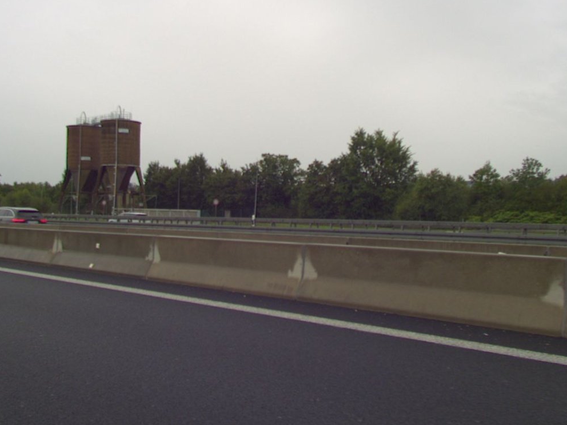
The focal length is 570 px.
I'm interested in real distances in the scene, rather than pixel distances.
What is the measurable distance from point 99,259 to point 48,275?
3.49 feet

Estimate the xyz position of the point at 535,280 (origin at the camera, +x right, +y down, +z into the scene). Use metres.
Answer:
(2.79, 0.73, 6.56)

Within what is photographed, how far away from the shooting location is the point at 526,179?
252 feet

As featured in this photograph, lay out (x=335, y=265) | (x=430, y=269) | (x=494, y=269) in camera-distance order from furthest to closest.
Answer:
(x=335, y=265) → (x=430, y=269) → (x=494, y=269)

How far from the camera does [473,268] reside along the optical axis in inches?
273

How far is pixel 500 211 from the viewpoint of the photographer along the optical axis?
7732cm

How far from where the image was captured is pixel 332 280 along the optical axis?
8205 millimetres

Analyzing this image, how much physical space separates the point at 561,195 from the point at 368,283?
72.1 metres

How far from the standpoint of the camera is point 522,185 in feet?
256

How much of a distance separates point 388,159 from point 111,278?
59.5 m

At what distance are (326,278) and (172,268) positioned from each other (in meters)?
3.28

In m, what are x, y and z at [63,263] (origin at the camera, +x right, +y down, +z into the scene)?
(-4.90, 1.10, 12.42)

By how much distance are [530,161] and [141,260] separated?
251 feet

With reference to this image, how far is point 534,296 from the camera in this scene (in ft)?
21.4

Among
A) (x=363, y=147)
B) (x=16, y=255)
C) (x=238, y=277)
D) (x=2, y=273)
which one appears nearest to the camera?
(x=238, y=277)

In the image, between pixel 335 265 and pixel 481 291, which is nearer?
pixel 481 291

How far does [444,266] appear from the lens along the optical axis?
284 inches

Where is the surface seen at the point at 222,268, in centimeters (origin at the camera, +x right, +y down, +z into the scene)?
(-103, 90, 950)

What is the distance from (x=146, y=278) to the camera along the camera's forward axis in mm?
10597

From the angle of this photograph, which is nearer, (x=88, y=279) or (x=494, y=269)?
(x=494, y=269)

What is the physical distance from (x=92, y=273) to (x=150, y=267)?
69.5 inches

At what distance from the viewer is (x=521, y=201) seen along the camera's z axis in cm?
7621

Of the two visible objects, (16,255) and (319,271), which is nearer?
(319,271)
